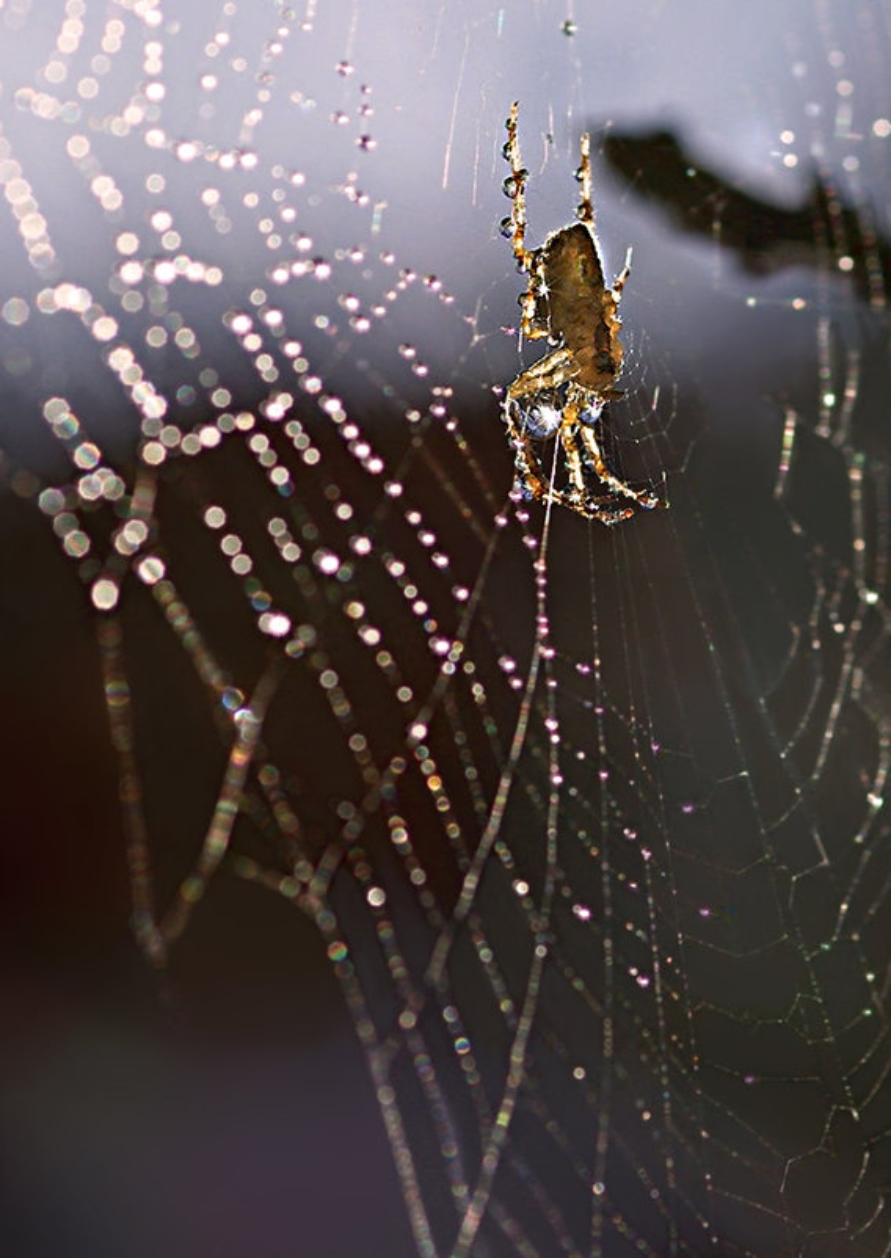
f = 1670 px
Q1. Give me the longest visible dimension of the spider seen at (574, 355).
1) 1.3 cm
2) 2.4 cm
A1. 2) 2.4 cm

Q2. Estimate how far from the lens the spider seen at (574, 355) is.
1) 4.4 cm
2) 0.9 cm
3) 2.0 cm
4) 9.4 cm
A2. 4) 9.4 cm

